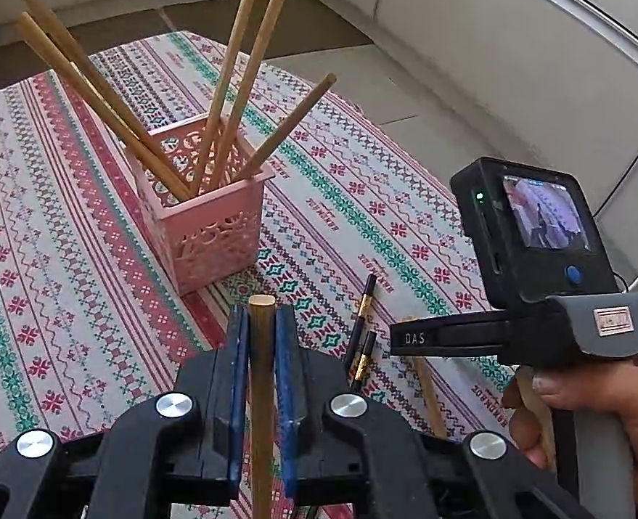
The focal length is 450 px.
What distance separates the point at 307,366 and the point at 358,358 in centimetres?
22.9

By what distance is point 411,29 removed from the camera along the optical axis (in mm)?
957

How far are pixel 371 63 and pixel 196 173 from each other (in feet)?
3.032

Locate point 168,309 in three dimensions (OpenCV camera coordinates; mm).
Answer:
(-110, 39, 317)

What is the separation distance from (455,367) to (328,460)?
28.1 cm

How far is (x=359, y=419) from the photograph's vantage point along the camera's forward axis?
0.080m

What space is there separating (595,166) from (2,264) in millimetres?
877

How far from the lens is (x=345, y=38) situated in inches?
44.60

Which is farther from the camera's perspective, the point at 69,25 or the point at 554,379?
the point at 69,25

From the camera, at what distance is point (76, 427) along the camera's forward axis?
251 millimetres

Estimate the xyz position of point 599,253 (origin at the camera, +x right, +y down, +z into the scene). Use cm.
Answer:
(15.4, 0.1, 21.1)

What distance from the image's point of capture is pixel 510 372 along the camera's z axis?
332 millimetres

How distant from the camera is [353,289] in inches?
14.02

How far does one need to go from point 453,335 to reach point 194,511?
0.184 meters

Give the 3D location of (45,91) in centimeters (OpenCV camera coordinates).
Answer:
(-31.4, -19.0, 42.0)

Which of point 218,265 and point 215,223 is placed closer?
point 215,223

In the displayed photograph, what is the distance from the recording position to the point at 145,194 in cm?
25.5

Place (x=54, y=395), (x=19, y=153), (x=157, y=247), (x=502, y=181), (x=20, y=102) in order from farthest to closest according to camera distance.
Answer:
(x=20, y=102), (x=19, y=153), (x=157, y=247), (x=54, y=395), (x=502, y=181)

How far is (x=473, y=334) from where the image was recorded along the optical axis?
8.03 inches

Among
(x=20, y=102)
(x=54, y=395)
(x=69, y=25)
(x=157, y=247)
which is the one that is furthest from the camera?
(x=69, y=25)

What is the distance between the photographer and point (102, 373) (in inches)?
10.92

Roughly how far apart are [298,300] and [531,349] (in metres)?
0.196

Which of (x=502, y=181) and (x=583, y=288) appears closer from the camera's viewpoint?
(x=583, y=288)
